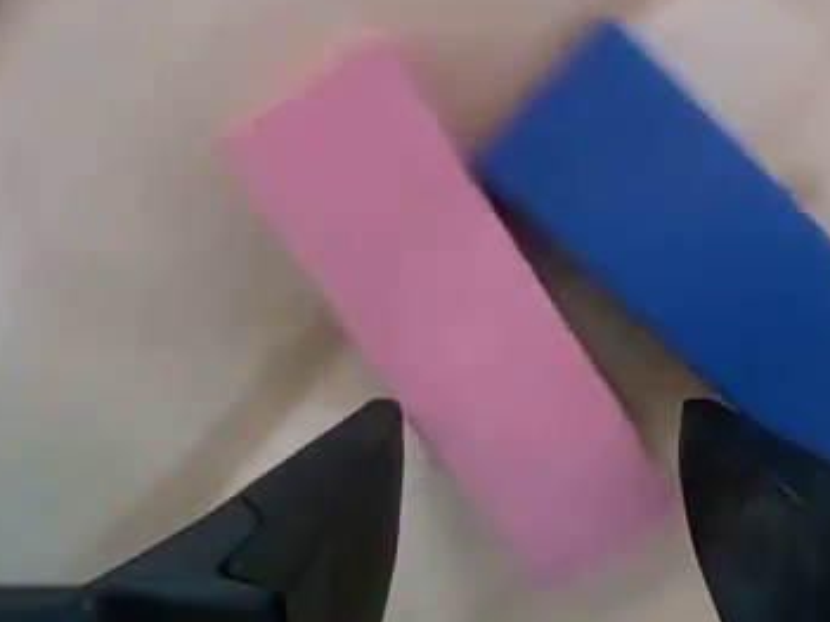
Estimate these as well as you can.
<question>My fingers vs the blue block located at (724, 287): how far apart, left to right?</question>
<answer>About 1.9 centimetres right, I think.</answer>
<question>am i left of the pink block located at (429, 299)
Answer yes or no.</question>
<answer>no</answer>
